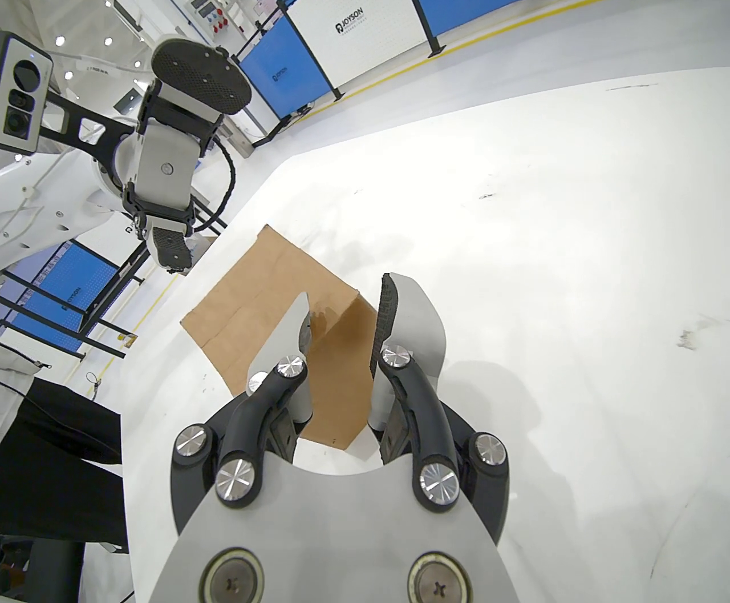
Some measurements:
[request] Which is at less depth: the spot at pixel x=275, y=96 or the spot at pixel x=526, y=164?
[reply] the spot at pixel x=526, y=164
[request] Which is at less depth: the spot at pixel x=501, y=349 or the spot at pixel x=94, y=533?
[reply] the spot at pixel x=501, y=349
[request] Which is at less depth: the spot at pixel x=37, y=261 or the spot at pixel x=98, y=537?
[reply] the spot at pixel x=98, y=537
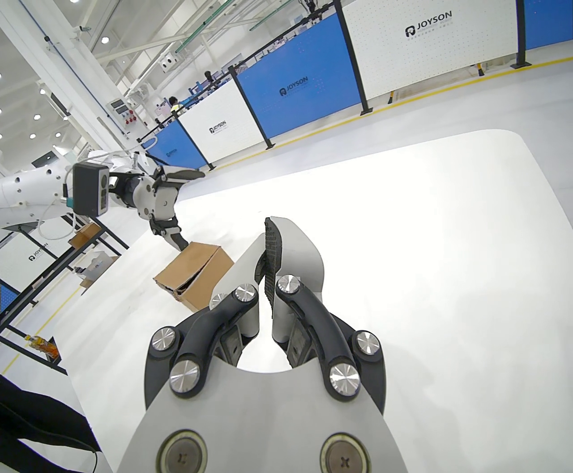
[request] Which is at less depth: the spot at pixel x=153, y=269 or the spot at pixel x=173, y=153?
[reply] the spot at pixel x=153, y=269
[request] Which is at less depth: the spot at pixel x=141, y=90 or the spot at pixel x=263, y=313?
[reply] the spot at pixel x=263, y=313
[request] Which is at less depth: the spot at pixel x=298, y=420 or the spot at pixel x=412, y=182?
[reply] the spot at pixel x=298, y=420
